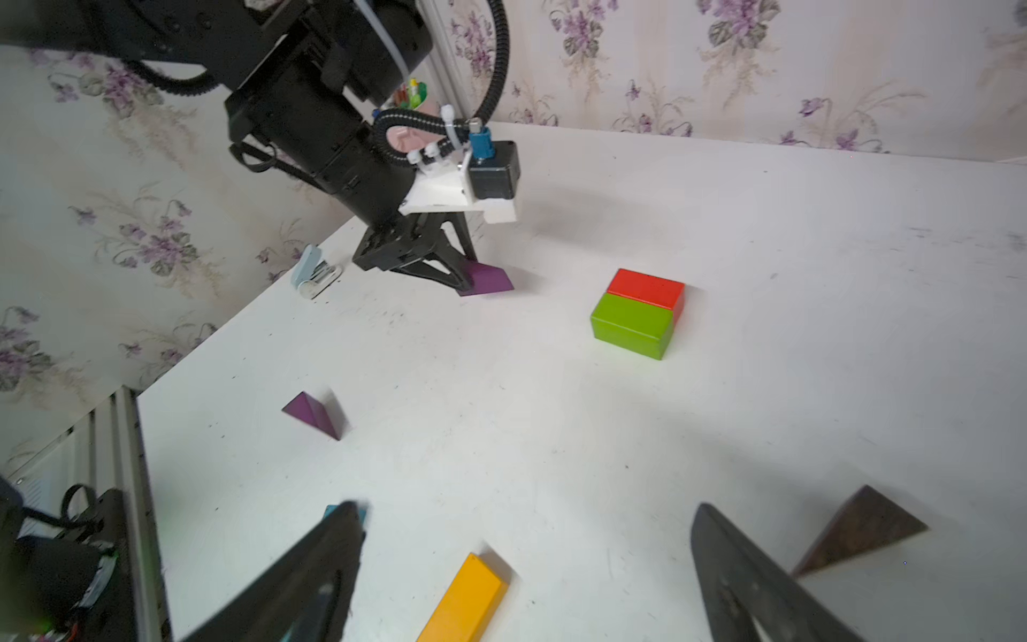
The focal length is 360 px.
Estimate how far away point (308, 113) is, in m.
0.23
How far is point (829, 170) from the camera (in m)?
0.37
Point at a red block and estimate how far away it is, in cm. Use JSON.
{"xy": [654, 290], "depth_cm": 30.4}
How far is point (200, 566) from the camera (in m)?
0.32
